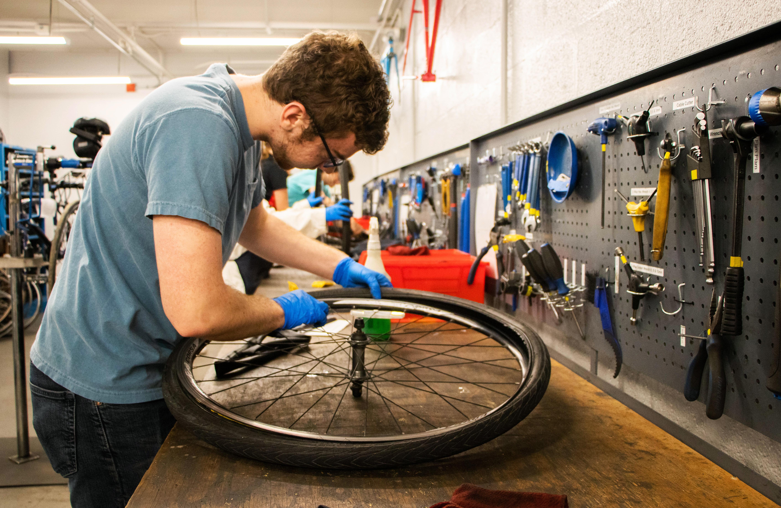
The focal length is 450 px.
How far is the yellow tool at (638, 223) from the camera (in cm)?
89.1
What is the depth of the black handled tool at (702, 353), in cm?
78.9
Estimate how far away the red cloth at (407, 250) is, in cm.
190.8
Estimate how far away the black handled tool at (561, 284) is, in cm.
120.0
